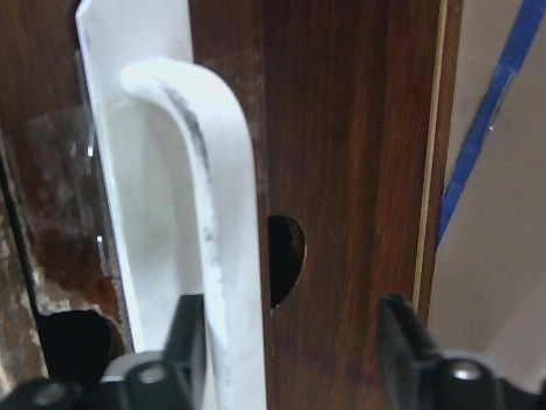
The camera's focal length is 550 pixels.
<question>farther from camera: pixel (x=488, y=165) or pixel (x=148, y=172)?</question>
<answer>Pixel (x=488, y=165).</answer>
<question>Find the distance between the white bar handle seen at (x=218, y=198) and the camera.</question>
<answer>4.7 inches.</answer>
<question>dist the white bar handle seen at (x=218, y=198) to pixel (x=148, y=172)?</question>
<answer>1.1 inches.</answer>
